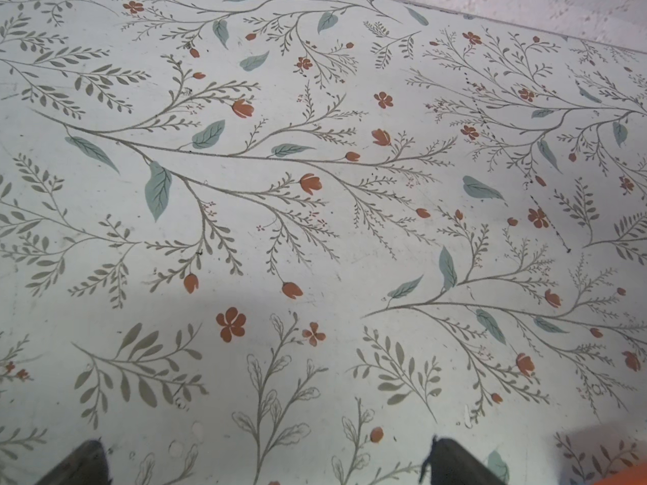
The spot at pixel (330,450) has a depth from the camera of sixteen centimetres.
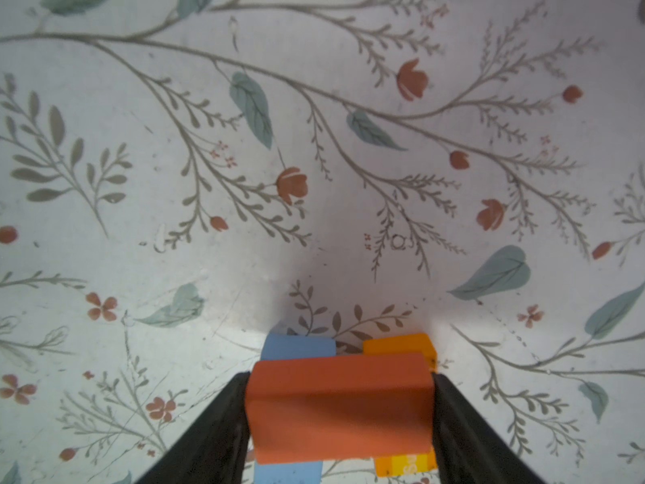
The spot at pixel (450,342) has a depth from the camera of twelve centimetres.
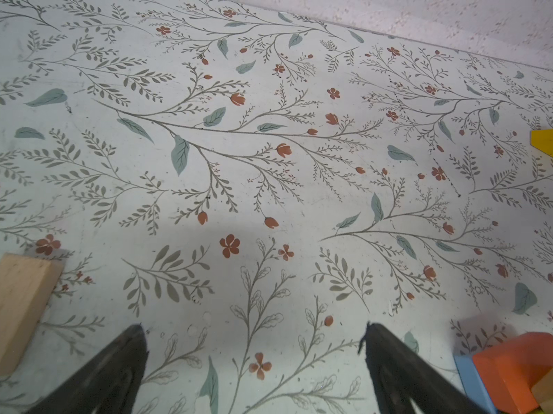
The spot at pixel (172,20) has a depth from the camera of twenty-eight centimetres.
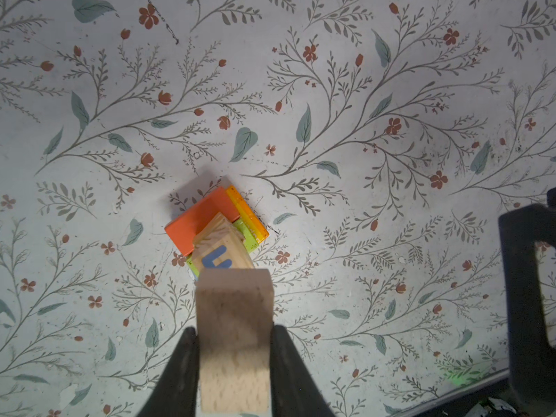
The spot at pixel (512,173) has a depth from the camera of thirty centimetres.
